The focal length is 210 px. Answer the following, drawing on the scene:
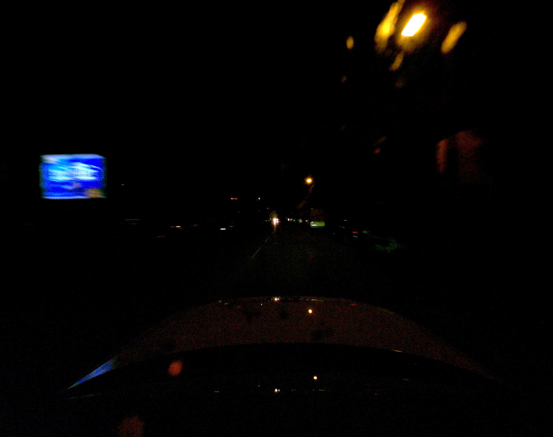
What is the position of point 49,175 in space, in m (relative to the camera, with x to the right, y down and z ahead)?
(-13.57, -2.44, 12.15)

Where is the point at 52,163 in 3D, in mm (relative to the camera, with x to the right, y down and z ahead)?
(-13467, -3134, 12220)

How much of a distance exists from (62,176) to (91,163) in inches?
74.7

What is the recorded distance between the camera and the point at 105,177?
39.6 feet

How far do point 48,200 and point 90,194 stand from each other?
231 centimetres

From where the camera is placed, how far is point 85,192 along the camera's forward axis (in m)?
12.1

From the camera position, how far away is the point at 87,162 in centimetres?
1210

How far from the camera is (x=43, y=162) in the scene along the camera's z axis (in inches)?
477

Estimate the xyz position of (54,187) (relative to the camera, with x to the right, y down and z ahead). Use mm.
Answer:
(-13306, -1738, 12205)

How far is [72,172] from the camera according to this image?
12.1 meters

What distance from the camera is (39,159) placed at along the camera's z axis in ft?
41.8

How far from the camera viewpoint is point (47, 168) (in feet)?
39.9

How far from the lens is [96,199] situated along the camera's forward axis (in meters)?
12.0

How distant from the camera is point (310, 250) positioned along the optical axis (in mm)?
9400
